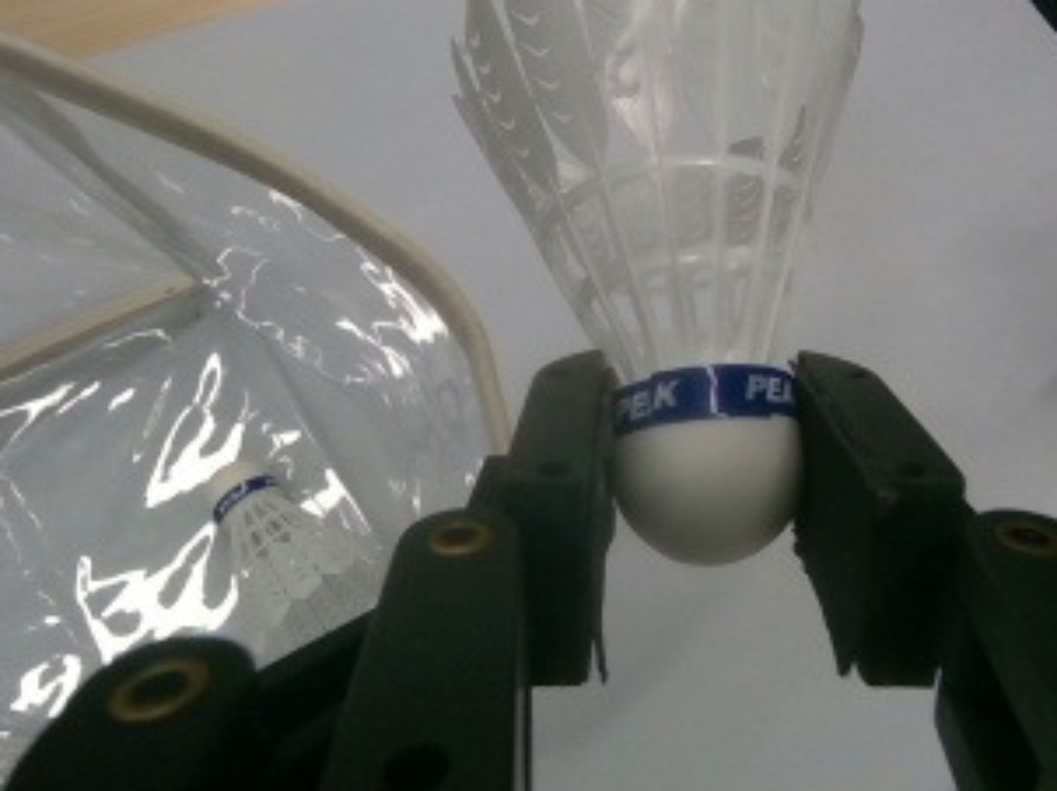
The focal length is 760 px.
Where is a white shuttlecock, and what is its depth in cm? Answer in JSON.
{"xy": [302, 561], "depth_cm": 29.4}
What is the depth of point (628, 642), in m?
0.33
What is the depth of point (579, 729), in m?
0.32
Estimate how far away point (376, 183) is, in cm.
36.1
